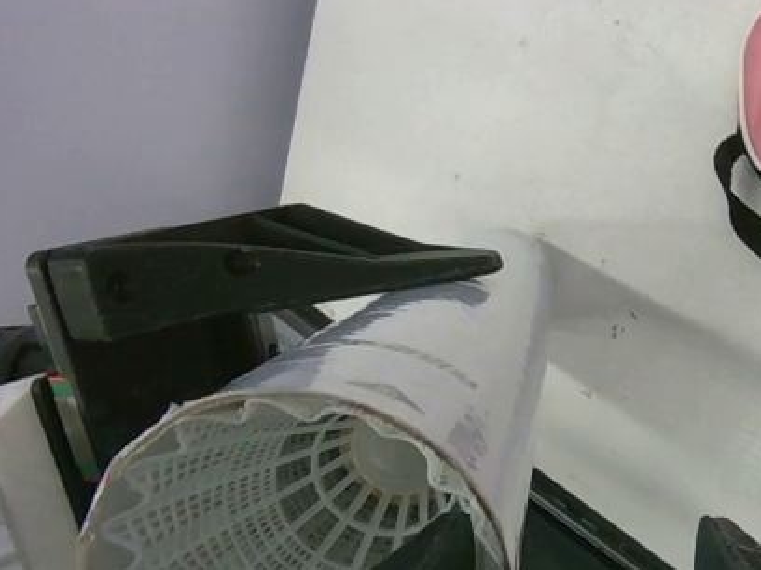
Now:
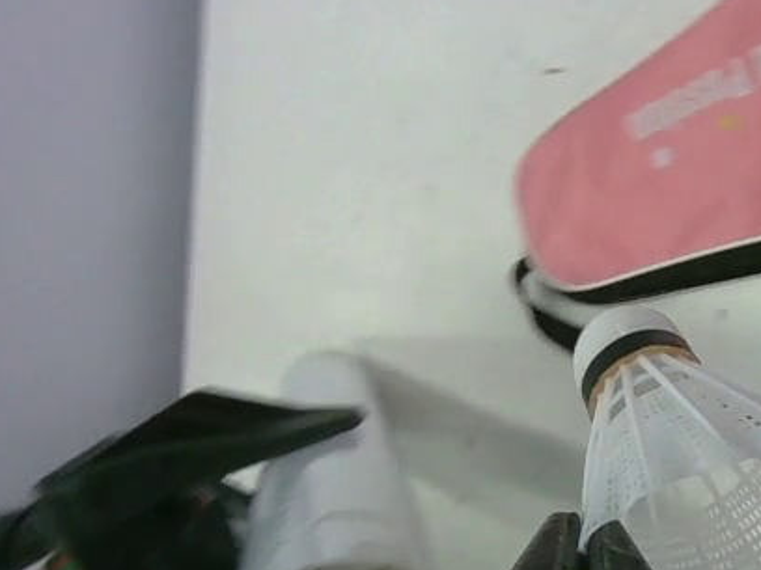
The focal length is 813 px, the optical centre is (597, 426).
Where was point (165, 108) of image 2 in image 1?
out of view
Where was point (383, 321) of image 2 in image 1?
[532, 171]
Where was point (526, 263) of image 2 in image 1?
[738, 142]
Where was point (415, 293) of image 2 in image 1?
[578, 147]
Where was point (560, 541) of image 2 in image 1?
on the gripper
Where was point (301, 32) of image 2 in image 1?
out of view
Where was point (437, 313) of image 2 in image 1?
[601, 177]
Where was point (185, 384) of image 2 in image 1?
[278, 192]
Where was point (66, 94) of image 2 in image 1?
out of view
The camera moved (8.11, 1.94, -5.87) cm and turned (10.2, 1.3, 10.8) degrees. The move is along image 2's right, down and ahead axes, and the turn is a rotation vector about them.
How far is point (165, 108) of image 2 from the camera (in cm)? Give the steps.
In image 1: out of view, so can't triangulate
Depth ≈ 70.3 cm
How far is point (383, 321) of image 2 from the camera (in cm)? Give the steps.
In image 1: (532, 171)
Lens distortion: small
Corrected for the turn = (532, 171) rotated by (-10.2, -1.3, -10.8) degrees = (484, 339)
Disparity in x = 484 - 383 = 101 px
Pixels from centre = 484 - 597 = -113 px
Depth = (focal length * move right - pixels from centre * move ahead) / disparity = (813 * 8.11 - (-113) * (-5.87)) / 101 = (6593.43 - 663.31) / 101 = 5930.12 / 101 = 58.7 cm
